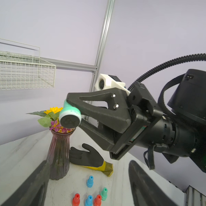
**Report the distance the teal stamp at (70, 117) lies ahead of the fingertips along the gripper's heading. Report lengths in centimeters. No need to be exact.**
5 centimeters

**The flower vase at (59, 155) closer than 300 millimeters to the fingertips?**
nope

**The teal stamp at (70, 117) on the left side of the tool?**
yep

